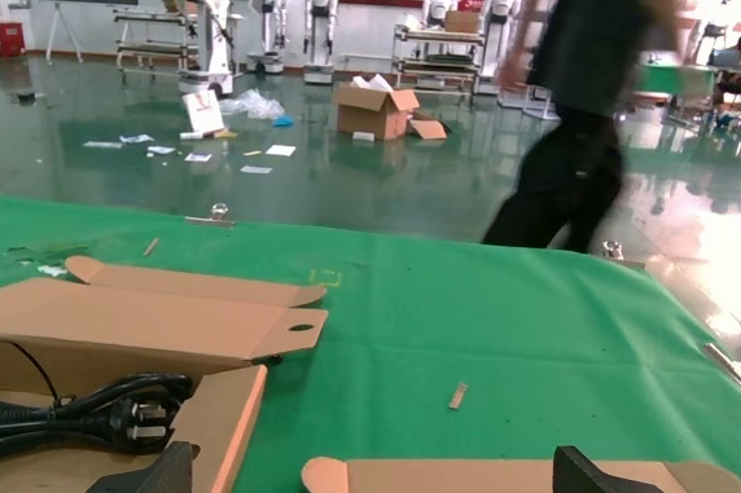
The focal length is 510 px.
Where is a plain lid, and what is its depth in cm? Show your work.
Pixel: (125, 276)
Edges: (66, 267), (319, 299)
Span in the image = sqrt((319 - 66)^2 + (299 - 267)^2) = 255 px
True span: about 29.4 cm
Distance = focal length * true span / span in the image = 510 * 29.4 / 255 = 58.8 cm
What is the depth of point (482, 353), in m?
0.503
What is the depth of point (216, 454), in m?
0.305
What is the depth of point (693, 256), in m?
2.688
